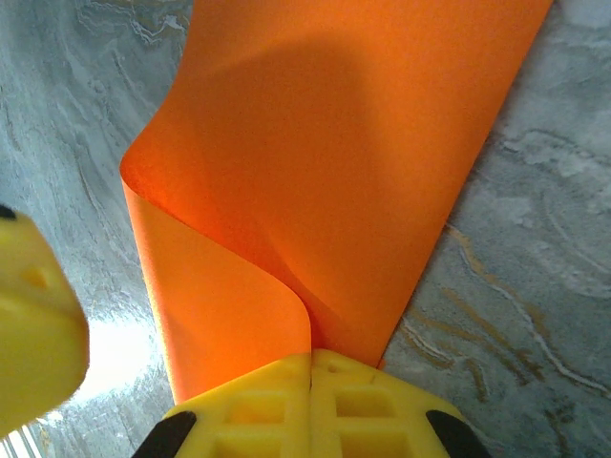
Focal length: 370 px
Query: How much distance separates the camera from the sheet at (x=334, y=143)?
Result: 8.6 centimeters
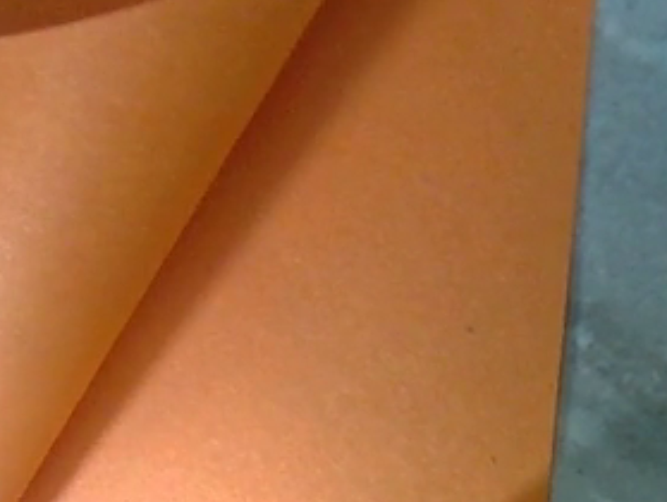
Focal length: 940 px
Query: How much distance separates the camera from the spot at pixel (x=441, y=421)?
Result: 7.6 centimeters
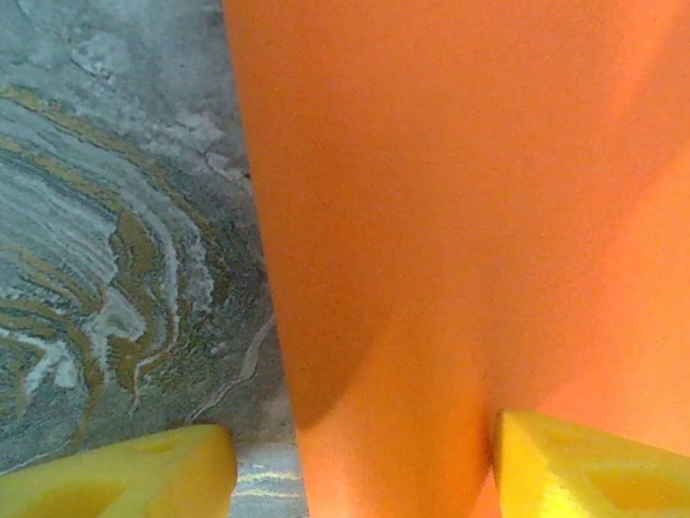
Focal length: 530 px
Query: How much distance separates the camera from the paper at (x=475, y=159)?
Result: 8.5 centimeters
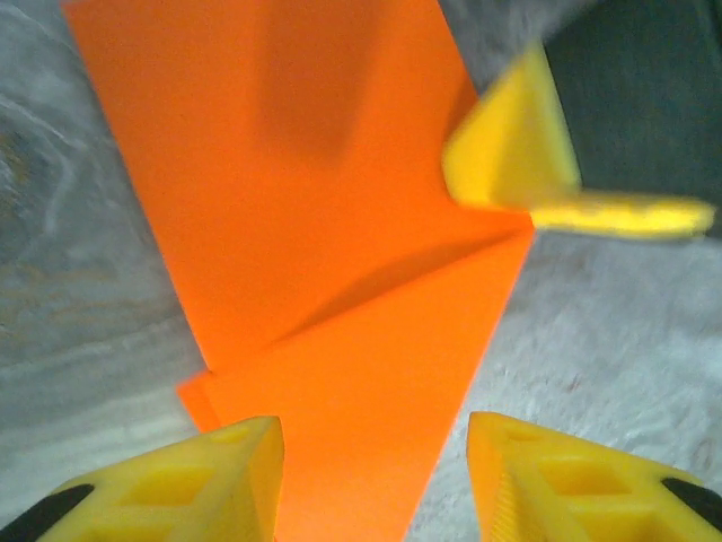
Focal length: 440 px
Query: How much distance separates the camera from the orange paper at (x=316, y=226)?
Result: 12.9 centimeters
